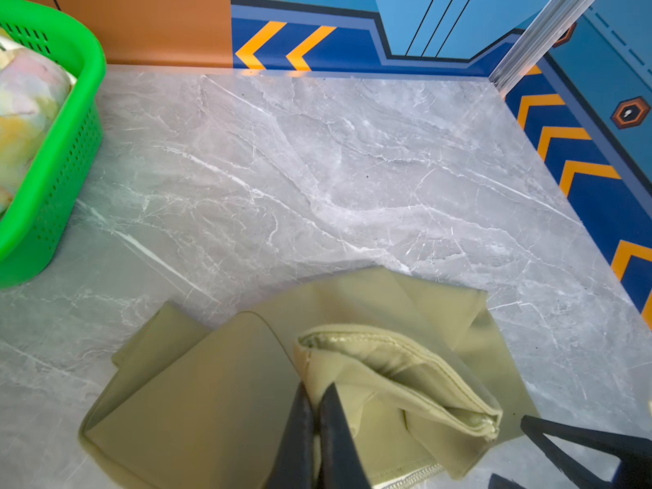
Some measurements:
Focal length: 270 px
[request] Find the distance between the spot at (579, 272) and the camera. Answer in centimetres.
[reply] 44.5
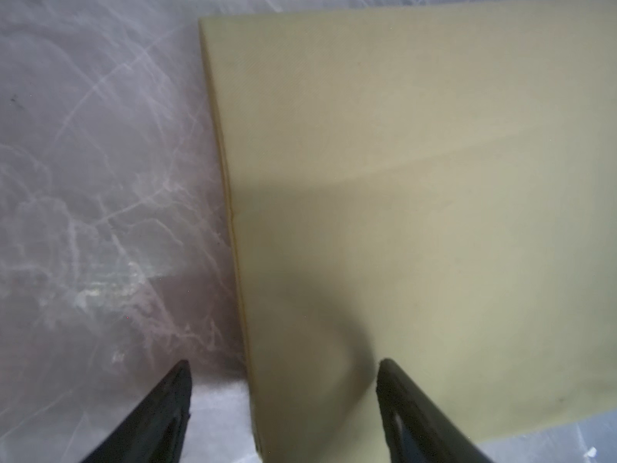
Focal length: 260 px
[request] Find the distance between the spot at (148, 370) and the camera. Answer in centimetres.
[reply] 9.8
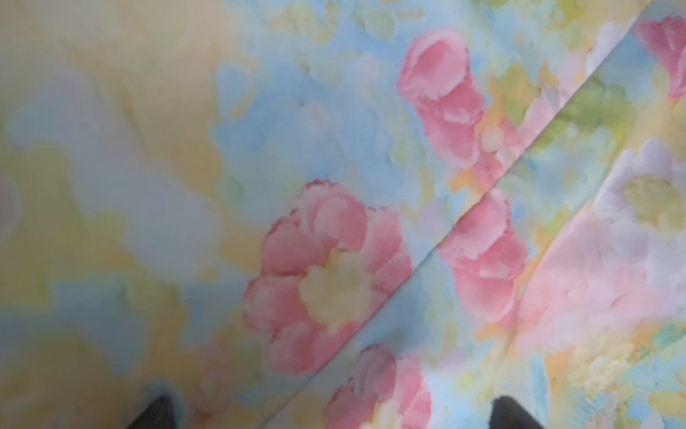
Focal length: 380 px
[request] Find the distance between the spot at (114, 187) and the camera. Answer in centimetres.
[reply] 8.9
